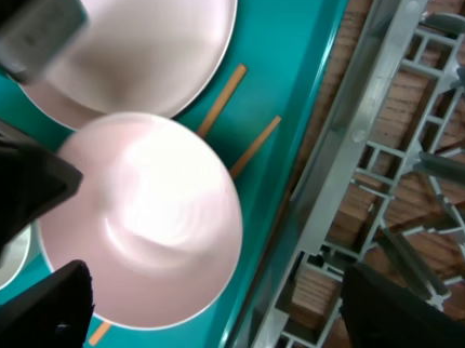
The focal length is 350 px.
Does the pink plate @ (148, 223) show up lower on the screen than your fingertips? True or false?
False

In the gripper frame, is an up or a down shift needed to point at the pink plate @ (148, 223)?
Down

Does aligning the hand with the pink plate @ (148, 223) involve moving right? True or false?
False

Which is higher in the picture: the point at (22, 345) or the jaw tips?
The jaw tips

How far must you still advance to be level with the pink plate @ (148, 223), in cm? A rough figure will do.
12 cm

